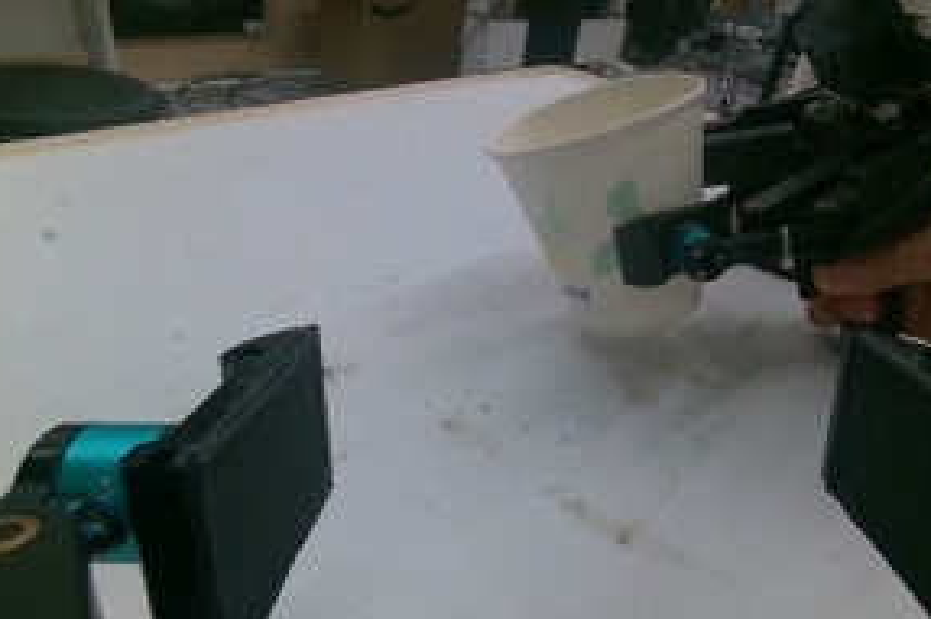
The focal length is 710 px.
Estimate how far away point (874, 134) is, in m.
0.244
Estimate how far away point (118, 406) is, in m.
0.226
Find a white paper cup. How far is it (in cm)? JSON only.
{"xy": [598, 157], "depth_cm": 23.6}
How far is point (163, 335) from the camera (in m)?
0.260
